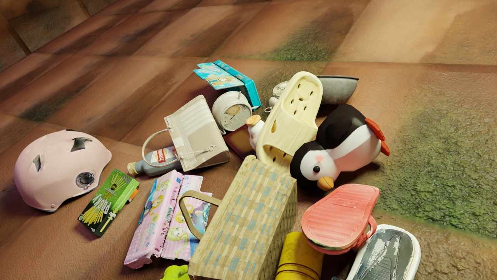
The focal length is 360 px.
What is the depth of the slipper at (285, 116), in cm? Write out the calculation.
Edges: (316, 76), (271, 166)
Real size across the view: about 22.1 cm
Size in pixels = sqrt((316 - 271)^2 + (166 - 76)^2) = 101 px
Distance = focal length * real size / size in pixels = 360 * 22.1 / 101 = 78.8 cm
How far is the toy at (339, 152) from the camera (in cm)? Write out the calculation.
Edges: (290, 174), (376, 124)
Real size across the view: about 20.1 cm
Size in pixels = sqrt((376 - 290)^2 + (174 - 124)^2) = 99 px
Distance = focal length * real size / size in pixels = 360 * 20.1 / 99 = 73.1 cm
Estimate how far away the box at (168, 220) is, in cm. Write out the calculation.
Edges: (175, 170), (138, 268)
Real size across the view: about 22.8 cm
Size in pixels = sqrt((175 - 138)^2 + (268 - 170)^2) = 105 px
Distance = focal length * real size / size in pixels = 360 * 22.8 / 105 = 78.2 cm
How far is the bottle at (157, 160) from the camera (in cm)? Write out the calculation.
Edges: (127, 171), (176, 157)
Real size across the view: about 13.3 cm
Size in pixels = sqrt((176 - 127)^2 + (171 - 157)^2) = 51 px
Distance = focal length * real size / size in pixels = 360 * 13.3 / 51 = 93.9 cm
